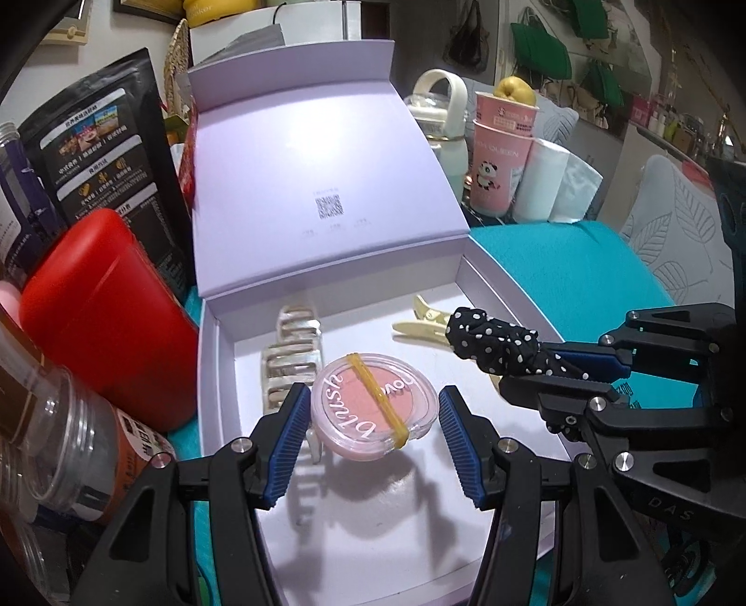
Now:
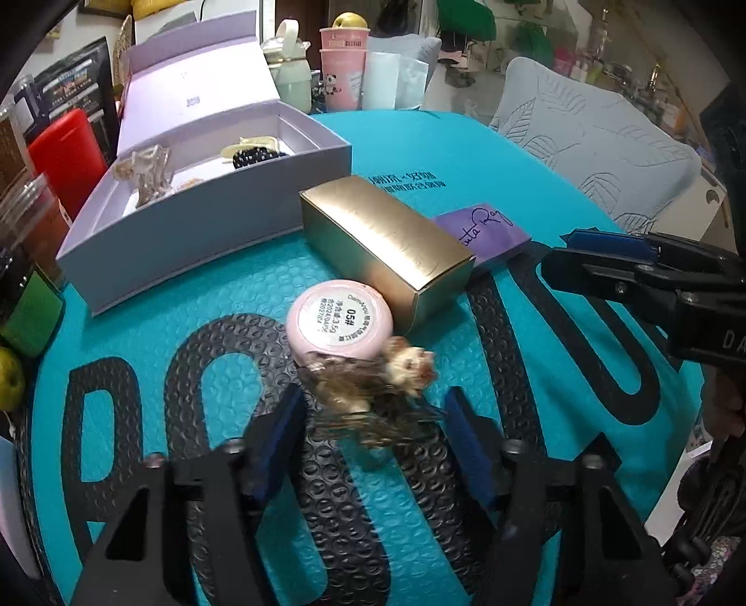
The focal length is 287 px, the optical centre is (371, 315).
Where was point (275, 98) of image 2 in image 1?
[463, 229]
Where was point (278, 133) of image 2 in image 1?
[456, 277]
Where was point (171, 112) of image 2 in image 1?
[292, 217]
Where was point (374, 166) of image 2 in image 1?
hidden
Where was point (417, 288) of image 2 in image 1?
out of view
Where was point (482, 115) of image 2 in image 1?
hidden
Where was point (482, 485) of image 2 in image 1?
on the gripper
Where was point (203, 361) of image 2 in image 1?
out of view
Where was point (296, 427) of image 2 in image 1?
on the gripper
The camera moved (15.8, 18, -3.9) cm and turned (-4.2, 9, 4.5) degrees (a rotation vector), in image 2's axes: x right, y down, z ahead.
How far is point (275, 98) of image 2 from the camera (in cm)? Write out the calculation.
Same point in image 1: (463, 229)
Lens distortion: too large to triangulate
Depth: about 26.9 cm
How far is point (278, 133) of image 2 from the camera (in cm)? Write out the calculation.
Same point in image 1: (456, 277)
Lens distortion: too large to triangulate
Depth: about 30.7 cm
